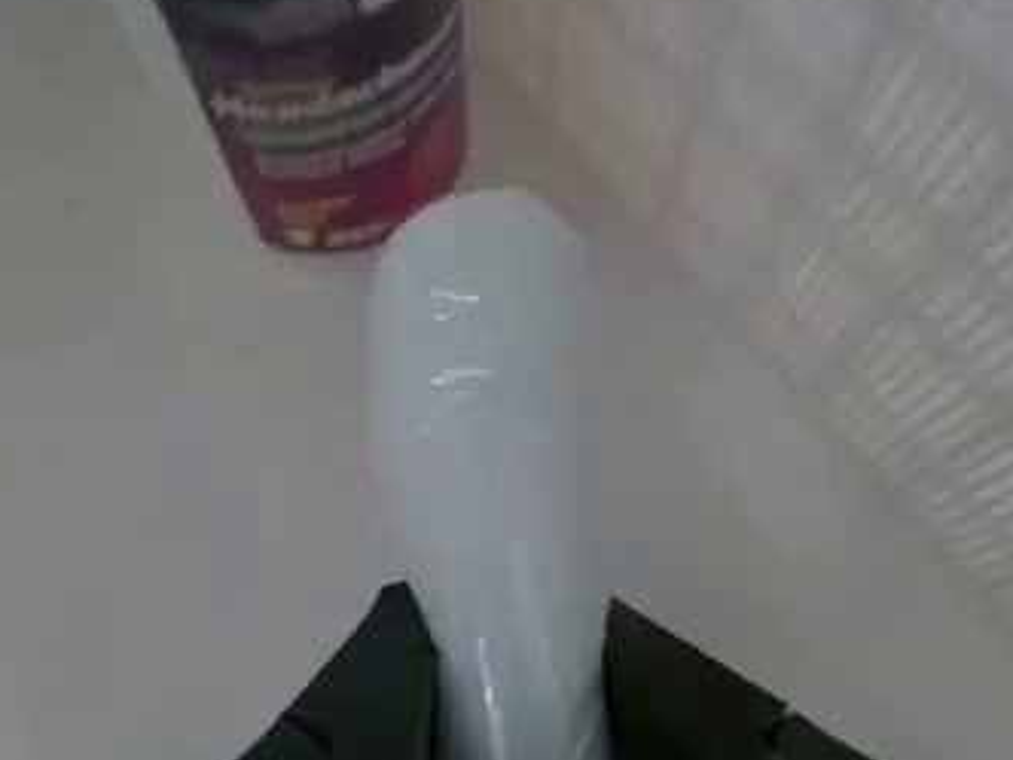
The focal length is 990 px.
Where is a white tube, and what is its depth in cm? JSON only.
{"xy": [483, 288], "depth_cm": 10.0}
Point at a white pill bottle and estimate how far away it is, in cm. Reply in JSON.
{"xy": [288, 1], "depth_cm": 14.5}
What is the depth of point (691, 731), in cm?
7.1
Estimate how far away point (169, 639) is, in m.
0.200
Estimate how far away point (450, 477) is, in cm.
9.4
